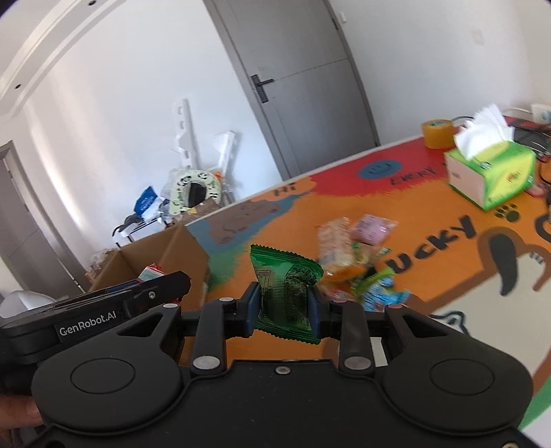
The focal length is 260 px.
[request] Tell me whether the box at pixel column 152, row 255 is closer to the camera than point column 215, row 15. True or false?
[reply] true
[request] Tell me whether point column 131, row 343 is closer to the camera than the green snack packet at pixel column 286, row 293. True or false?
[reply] true
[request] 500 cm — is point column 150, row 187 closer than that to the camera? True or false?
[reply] true
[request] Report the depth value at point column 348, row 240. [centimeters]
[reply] 27.3
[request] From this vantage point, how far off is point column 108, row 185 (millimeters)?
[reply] 1928
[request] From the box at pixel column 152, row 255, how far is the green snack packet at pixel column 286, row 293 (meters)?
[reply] 0.333
